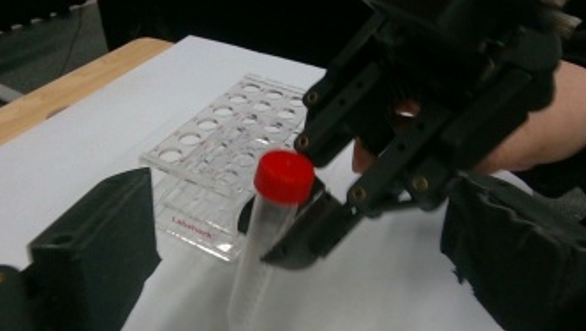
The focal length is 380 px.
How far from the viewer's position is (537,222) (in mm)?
72

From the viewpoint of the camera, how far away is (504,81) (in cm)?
13.9

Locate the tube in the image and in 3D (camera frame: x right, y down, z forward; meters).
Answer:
[264,238], at (-0.011, 0.029, 0.151)

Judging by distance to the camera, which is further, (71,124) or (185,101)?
(185,101)

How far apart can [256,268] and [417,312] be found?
0.536ft

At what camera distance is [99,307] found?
7.2 cm

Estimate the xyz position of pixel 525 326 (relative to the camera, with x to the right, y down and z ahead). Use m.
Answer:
(0.042, 0.029, 0.071)

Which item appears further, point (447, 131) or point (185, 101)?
point (185, 101)

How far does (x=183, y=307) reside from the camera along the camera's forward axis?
0.842 ft

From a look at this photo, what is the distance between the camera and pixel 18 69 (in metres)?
1.646

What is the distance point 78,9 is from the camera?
2270mm

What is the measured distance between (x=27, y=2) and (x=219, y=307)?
2370 mm

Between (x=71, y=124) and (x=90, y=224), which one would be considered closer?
(x=90, y=224)

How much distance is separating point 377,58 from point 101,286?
15.1 cm

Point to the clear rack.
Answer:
(220, 166)

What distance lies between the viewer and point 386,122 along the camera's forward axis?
200 millimetres

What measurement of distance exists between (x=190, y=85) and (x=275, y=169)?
1.302 ft

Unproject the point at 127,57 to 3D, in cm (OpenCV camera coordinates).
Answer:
(-25.8, -16.9, 57.8)

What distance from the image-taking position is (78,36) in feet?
6.515
